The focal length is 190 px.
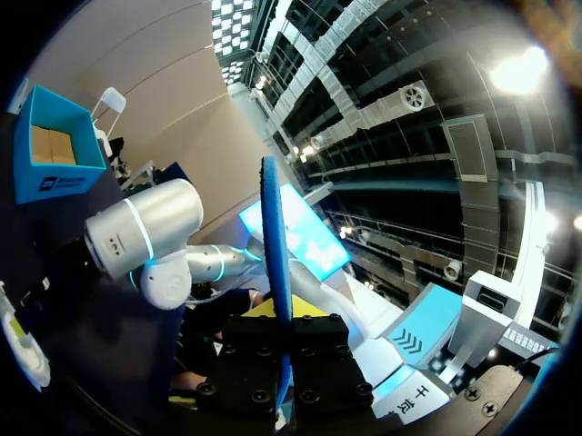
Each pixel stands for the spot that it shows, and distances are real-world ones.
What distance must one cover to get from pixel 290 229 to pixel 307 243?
215mm

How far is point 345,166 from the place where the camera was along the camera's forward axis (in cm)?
747.9

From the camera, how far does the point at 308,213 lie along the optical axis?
6.042 ft

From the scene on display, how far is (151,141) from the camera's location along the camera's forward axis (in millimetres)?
1865

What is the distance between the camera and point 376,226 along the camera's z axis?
24.628ft

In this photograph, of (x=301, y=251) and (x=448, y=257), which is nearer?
(x=301, y=251)

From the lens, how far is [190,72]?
1525mm

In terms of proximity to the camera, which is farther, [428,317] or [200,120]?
[200,120]

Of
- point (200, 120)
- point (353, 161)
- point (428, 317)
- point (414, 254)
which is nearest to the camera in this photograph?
point (428, 317)

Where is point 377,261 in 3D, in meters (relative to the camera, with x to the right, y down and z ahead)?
(4.070, 1.776, 8.071)

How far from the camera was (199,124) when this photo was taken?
2.01 meters

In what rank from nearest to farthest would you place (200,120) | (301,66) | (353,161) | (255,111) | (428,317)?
(428,317) → (200,120) → (301,66) → (353,161) → (255,111)

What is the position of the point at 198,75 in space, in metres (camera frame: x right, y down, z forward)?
(-1.097, -1.780, 1.629)

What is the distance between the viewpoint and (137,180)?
1.40m

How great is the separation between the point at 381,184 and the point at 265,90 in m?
6.56

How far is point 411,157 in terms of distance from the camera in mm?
4734

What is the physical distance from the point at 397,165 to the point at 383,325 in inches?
202.16

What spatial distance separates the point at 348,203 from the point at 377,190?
81.41 inches

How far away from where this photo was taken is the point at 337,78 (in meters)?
4.42

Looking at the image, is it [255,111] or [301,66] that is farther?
[255,111]

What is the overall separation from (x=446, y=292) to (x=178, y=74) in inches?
155.78

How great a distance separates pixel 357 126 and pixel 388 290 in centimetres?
720.7

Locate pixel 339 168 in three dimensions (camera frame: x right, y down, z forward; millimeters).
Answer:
(2152, -2310, 7808)
